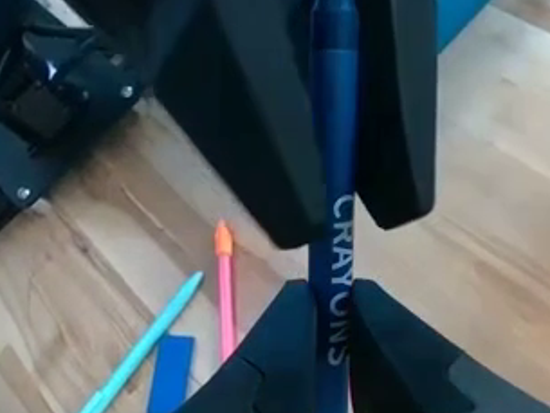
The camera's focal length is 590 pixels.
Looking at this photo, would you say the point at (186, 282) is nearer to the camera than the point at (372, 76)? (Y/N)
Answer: N.
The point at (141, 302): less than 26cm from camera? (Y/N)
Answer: N.
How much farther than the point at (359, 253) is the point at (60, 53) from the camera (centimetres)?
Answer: Taking the point at (359, 253) as the reference, the point at (60, 53) is farther away by 8.2cm.
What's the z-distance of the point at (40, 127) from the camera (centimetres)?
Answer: The point at (40, 127) has a depth from the camera of 42.8cm.
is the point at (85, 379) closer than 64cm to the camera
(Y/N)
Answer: Y.
